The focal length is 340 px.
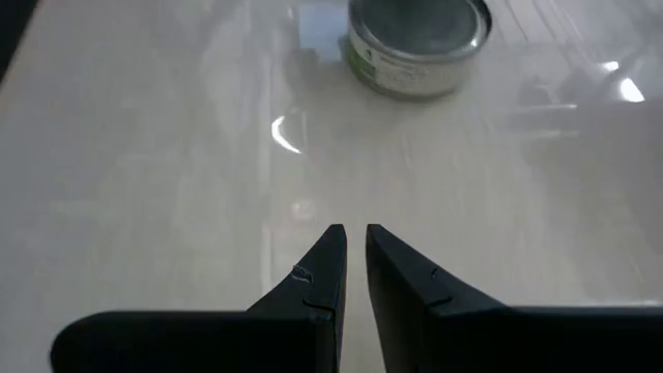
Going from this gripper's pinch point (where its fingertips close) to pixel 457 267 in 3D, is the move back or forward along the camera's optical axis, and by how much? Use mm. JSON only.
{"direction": "forward", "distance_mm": 53}

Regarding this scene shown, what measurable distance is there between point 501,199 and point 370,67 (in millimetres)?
105

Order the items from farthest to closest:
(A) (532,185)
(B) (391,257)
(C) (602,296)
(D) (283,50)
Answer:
(D) (283,50) → (A) (532,185) → (C) (602,296) → (B) (391,257)

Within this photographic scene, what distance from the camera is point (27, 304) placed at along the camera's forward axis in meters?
0.15

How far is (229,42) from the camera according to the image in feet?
0.75

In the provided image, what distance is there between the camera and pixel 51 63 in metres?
0.22

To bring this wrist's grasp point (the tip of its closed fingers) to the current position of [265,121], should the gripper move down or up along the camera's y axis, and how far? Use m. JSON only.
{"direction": "up", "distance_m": 0.057}

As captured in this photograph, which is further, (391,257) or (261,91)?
(261,91)

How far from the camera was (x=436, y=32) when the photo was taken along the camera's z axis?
0.19m

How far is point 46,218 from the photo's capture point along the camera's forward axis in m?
0.17

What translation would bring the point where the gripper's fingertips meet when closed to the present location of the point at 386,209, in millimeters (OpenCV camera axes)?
(18, -7, 66)

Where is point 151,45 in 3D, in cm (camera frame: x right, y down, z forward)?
(-12.2, -9.6, 22.7)

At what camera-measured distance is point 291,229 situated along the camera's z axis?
16.9cm

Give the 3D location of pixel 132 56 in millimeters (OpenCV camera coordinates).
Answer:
(-132, -87, 221)

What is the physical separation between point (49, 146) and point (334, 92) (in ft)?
0.54

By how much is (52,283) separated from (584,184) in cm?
27.4

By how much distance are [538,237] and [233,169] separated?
16.2cm

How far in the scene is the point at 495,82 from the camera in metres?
0.22

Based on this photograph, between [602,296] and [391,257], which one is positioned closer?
[391,257]

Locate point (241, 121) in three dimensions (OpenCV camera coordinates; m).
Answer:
(-0.053, -0.039, 0.199)

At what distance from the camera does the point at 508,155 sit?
0.633ft

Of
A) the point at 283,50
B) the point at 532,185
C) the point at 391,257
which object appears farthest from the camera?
the point at 283,50

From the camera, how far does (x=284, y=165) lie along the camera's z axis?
0.19 meters

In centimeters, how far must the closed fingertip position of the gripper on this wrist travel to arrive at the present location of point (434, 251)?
7.0

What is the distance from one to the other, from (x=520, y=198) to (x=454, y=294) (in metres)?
0.14

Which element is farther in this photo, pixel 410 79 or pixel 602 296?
pixel 410 79

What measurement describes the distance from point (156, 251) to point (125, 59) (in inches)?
5.46
